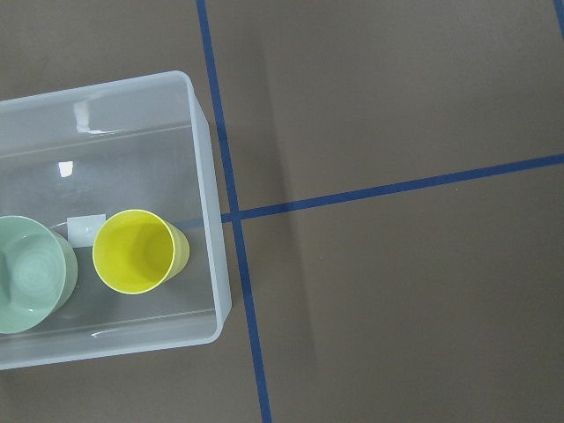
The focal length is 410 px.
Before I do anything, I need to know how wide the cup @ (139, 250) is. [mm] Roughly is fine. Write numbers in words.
Eighty millimetres.

